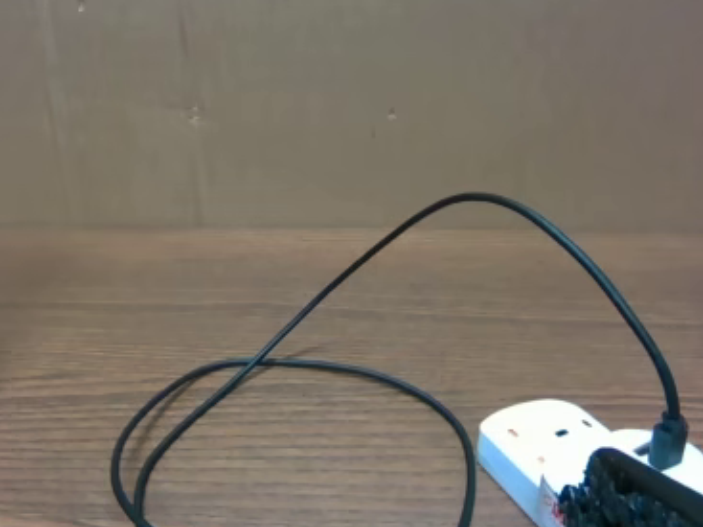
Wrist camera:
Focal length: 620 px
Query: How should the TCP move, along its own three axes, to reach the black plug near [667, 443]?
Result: Right 156 millimeters / down 104 millimeters / forward 125 millimeters.
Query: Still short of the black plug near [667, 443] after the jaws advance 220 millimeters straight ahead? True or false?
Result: False.
